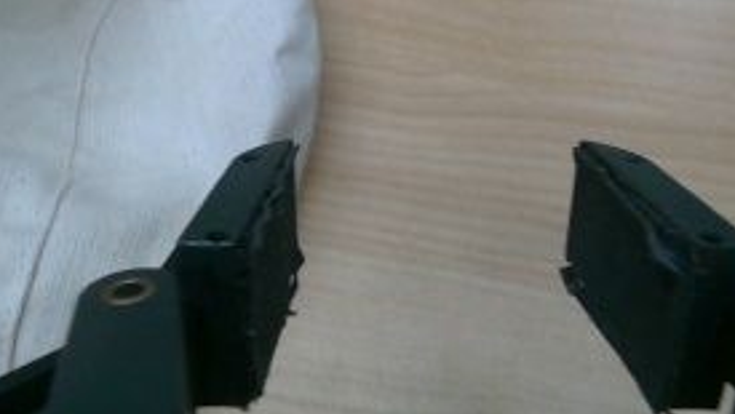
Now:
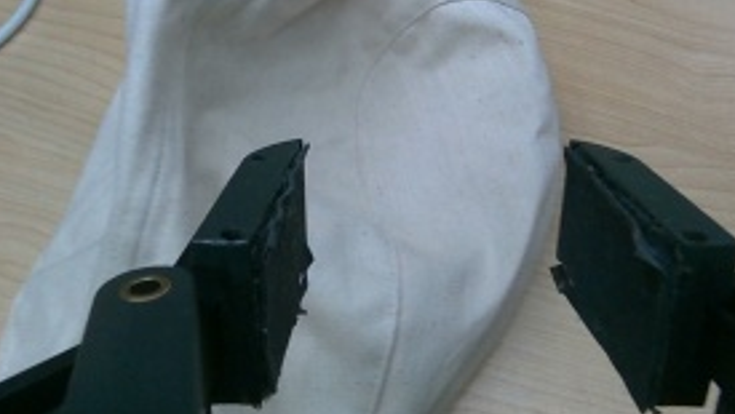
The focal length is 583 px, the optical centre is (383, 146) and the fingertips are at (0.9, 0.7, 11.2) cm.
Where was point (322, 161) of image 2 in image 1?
[28, 109]
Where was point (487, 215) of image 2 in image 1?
[215, 152]
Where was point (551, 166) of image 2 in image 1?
[297, 89]
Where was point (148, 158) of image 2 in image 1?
out of view
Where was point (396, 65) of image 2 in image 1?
out of view
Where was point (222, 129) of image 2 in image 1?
out of view
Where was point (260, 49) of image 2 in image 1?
out of view
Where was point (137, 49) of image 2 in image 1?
out of view
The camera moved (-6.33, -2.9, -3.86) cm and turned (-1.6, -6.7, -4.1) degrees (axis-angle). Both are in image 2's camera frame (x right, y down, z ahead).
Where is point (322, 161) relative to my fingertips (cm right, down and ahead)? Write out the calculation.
In image 1: (28, 109)
Lens distortion: small
Without the rotation = (28, 109) rotated by (1.6, 6.7, 4.1) degrees = (119, 74)
Disparity in x = 119 - 322 = -203 px
Pixels from centre = 119 - 383 = -264 px
Depth = (focal length × move right - pixels from centre × move ahead) / disparity = (583 × (-6.33) - (-264) × (-3.86)) / (-203) = (-3690.39 - 1019.04) / (-203) = -4709.43 / (-203) = 23.2 cm
Right of the camera = (x - centre x) × depth / focal length = (322 - 383) × 23.2 / 583 = -2.4 cm
Down from the camera = (y - centre y) × depth / focal length = (161 - 146) × 23.2 / 583 = 0.6 cm
Offset = (right, down, depth) - fingertips = (-2.4, 0.6, 23.2) - (0.9, 0.7, 11.2) = (-3.3, -0.1, 12.0) cm
Would closing now pinch that exact spot? no
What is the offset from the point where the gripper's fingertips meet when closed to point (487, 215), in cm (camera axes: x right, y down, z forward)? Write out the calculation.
In image 1: (215, 152)
Lens distortion: small
Without the rotation = (215, 152) rotated by (1.6, 6.7, 4.1) degrees = (287, 126)
Disparity in x = 287 - 487 = -200 px
Pixels from centre = 287 - 383 = -96 px
Depth = (focal length × move right - pixels from centre × move ahead) / disparity = (583 × (-6.33) - (-96) × (-3.86)) / (-200) = (-3690.39 - 370.56) / (-200) = -4060.95 / (-200) = 20.3 cm
Right of the camera = (x - centre x) × depth / focal length = (487 - 383) × 20.3 / 583 = 3.6 cm
Down from the camera = (y - centre y) × depth / focal length = (215 - 146) × 20.3 / 583 = 2.4 cm
Offset = (right, down, depth) - fingertips = (3.6, 2.4, 20.3) - (0.9, 0.7, 11.2) = (2.7, 1.7, 9.1) cm
Would closing now pinch that exact spot? no
